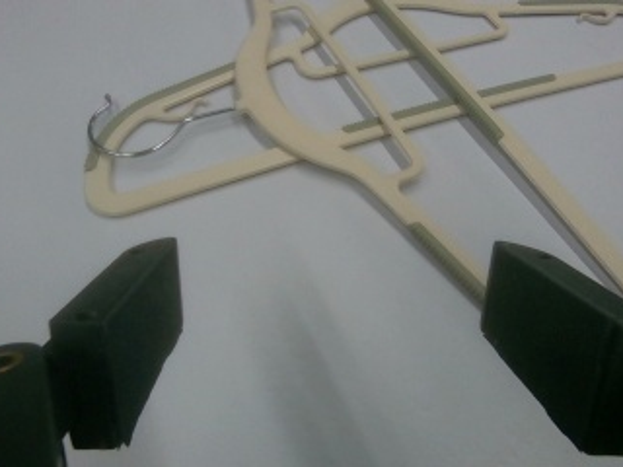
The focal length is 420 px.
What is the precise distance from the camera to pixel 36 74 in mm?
236

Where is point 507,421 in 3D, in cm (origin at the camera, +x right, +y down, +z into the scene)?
(7.7, 7.4, 16.9)

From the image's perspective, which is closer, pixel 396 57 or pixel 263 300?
pixel 263 300

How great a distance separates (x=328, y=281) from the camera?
19.1 cm

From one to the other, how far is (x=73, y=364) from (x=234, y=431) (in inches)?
4.22

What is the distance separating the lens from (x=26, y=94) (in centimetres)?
22.8

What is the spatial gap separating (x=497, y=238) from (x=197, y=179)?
0.151 meters

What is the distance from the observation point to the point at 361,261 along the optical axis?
0.197m

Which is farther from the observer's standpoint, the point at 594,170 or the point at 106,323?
the point at 594,170

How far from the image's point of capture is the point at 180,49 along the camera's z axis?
25.8 cm

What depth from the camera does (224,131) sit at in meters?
0.228

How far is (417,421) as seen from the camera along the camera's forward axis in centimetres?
16.5

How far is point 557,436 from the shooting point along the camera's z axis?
0.168 meters

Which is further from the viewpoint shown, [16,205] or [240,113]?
[240,113]

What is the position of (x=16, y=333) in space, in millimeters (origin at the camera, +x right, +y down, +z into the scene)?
(-119, 41, 165)

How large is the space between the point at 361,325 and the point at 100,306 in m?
0.130

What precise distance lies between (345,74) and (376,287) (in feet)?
0.461
